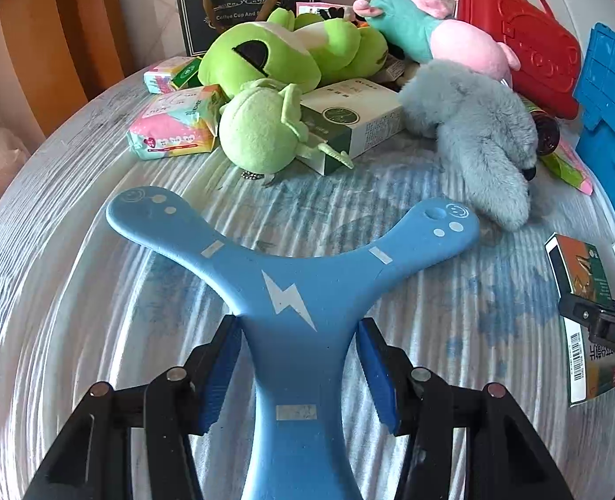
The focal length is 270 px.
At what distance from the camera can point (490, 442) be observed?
0.156 feet

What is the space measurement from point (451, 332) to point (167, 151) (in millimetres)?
273

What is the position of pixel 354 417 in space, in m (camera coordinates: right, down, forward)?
(0.026, 0.088, 0.122)

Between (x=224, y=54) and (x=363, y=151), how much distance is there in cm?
15.2

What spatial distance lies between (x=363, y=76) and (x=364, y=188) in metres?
0.147

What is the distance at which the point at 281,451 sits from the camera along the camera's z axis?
8.4 cm

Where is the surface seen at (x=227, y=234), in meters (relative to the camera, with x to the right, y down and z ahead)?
(-0.056, -0.011, 0.185)

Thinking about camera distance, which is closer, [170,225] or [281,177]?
[170,225]

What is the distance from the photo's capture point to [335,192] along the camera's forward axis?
213 mm

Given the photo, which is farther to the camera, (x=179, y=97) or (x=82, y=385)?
(x=179, y=97)

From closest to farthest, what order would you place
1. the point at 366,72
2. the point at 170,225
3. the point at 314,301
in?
1. the point at 314,301
2. the point at 170,225
3. the point at 366,72

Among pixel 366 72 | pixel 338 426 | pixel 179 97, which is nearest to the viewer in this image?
pixel 338 426

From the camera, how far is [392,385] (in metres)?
0.077

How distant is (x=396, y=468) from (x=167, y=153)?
0.981ft

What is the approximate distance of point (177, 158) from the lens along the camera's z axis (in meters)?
0.233

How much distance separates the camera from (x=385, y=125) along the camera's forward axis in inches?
9.13

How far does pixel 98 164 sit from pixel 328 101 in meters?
0.281

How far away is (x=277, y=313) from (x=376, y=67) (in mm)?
274

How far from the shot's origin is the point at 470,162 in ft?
0.677

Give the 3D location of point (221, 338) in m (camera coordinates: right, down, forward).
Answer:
(-0.034, 0.035, 0.099)

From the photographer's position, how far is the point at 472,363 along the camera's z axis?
5.40 inches

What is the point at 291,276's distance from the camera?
13.5cm

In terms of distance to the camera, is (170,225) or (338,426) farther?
(170,225)
